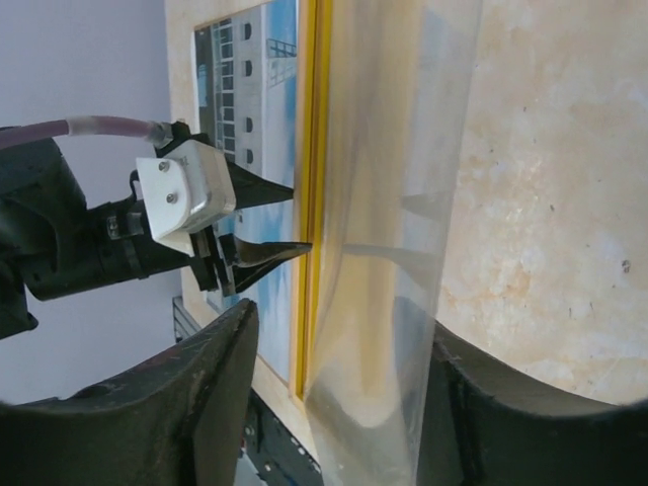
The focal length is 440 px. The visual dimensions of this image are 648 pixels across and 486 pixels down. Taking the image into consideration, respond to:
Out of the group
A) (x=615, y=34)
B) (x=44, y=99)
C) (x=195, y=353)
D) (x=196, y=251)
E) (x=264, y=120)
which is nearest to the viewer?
(x=195, y=353)

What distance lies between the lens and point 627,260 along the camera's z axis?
0.638ft

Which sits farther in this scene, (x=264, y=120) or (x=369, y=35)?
(x=264, y=120)

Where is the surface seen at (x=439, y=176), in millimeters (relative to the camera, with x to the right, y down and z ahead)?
(75, -43, 280)

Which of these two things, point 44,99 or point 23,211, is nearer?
point 23,211

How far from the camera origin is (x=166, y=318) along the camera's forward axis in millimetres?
910

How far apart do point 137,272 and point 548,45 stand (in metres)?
0.288

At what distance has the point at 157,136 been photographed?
24.4 cm

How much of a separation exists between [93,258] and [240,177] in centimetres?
12.1

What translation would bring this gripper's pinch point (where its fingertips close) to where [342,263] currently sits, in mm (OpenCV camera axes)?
(16, -3, 233)

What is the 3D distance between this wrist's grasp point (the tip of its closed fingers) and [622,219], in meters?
0.146

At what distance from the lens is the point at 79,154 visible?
2.435 ft

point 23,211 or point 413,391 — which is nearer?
point 413,391

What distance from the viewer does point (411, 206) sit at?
30.3cm

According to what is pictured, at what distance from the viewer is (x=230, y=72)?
52.4cm

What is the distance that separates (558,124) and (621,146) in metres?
0.032

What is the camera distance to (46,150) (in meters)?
0.249

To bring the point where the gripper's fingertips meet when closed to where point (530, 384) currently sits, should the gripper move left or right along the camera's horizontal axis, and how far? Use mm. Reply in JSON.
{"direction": "right", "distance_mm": 38}

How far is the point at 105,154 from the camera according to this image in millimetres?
763

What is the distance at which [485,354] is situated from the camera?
0.313 feet

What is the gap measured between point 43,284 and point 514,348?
0.305 m

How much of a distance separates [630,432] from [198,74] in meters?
0.654

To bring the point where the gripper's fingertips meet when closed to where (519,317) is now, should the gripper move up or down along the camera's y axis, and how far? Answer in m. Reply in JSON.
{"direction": "down", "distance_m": 0.021}

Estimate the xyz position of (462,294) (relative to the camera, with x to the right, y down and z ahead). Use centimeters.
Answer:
(8.9, 3.3, 27.8)

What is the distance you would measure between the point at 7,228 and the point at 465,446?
28.1cm

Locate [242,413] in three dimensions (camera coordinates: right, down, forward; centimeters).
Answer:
(-2.1, 4.5, 11.6)

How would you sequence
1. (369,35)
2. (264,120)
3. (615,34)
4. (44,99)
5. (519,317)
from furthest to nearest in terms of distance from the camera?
(44,99), (264,120), (369,35), (519,317), (615,34)
